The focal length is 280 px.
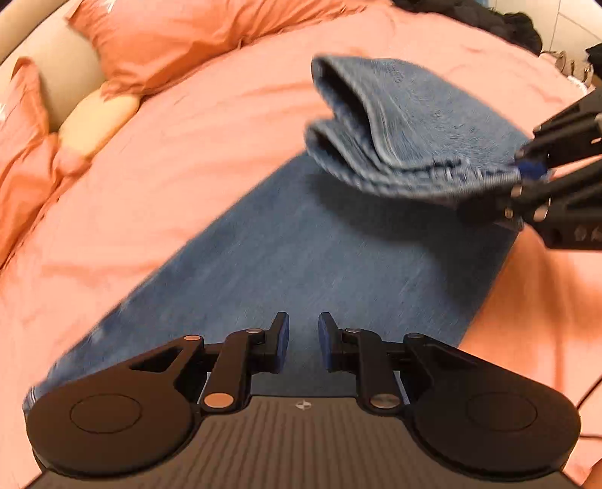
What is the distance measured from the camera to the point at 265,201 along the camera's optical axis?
28.7 centimetres

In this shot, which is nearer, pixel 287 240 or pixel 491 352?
pixel 491 352

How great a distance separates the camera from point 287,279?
0.247 m

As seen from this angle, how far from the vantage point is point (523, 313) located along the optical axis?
0.612 feet

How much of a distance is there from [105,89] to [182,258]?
22.09 inches

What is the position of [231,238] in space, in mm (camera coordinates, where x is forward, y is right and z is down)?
(275, -69, -6)

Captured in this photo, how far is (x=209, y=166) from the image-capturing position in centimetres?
34.4

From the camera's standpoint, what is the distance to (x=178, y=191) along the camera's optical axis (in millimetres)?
338

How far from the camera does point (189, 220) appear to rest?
0.310 metres

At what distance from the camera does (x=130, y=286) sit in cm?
28.8

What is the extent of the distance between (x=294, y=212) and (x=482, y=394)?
23.9 centimetres

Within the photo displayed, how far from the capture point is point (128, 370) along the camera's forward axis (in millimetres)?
64

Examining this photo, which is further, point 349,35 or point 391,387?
point 349,35

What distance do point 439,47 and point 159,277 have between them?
1.917 ft

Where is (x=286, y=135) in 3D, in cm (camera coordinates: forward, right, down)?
(33.8, -1.8, -13.9)

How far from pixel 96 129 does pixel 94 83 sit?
222 millimetres

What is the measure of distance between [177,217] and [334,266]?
0.200 m

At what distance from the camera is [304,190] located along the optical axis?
283mm

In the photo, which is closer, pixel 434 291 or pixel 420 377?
pixel 420 377

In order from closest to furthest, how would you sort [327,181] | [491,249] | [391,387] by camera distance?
1. [391,387]
2. [491,249]
3. [327,181]

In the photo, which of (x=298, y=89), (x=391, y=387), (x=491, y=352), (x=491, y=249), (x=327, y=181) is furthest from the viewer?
(x=298, y=89)

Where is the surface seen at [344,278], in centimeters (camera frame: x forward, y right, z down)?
(23.7, 3.8, 2.9)
